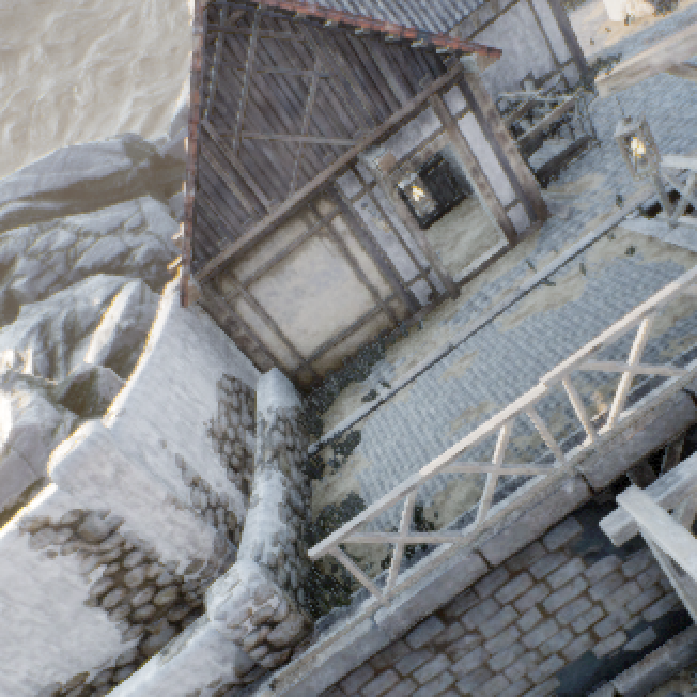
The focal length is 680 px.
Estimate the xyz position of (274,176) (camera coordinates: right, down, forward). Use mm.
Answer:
(-1105, -2589, 11440)

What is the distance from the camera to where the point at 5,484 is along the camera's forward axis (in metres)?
11.6

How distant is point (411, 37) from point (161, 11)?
77.4 m

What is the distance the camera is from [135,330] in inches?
766

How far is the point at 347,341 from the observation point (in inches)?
503

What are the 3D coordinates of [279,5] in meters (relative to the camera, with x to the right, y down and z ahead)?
(-0.87, -4.48, 10.15)

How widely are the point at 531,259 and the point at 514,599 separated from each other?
6287 mm

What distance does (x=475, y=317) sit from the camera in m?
11.6

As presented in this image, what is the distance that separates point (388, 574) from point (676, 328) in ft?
14.9

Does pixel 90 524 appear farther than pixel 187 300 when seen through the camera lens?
No

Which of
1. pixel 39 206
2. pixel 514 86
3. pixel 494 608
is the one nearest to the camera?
pixel 494 608

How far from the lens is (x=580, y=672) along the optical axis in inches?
314

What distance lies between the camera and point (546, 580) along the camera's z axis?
768 cm

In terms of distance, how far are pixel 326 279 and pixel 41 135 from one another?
71.6m

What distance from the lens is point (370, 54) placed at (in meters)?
11.2

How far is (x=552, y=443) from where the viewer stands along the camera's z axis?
23.2 ft

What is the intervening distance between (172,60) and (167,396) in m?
68.9

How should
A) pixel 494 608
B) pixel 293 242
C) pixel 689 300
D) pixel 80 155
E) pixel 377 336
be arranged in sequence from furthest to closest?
pixel 80 155 → pixel 377 336 → pixel 293 242 → pixel 689 300 → pixel 494 608

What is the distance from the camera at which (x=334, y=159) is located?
1148 centimetres

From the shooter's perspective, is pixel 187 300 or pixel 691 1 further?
pixel 691 1

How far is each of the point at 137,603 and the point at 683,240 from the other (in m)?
8.64

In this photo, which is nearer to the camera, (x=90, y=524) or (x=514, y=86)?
(x=90, y=524)

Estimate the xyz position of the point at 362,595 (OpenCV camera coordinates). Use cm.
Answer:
(17, 293, 771)
